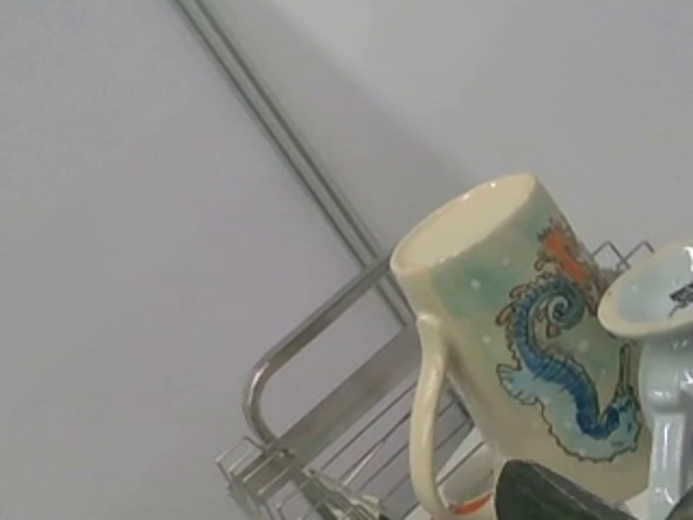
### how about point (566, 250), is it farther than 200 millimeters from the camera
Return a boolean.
true

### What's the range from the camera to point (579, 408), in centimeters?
37.2 centimeters

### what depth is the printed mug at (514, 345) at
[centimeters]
36.6 centimeters

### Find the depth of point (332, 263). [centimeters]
115.7 centimeters

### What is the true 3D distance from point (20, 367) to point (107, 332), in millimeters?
108 millimeters

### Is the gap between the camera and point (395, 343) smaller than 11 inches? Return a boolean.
false

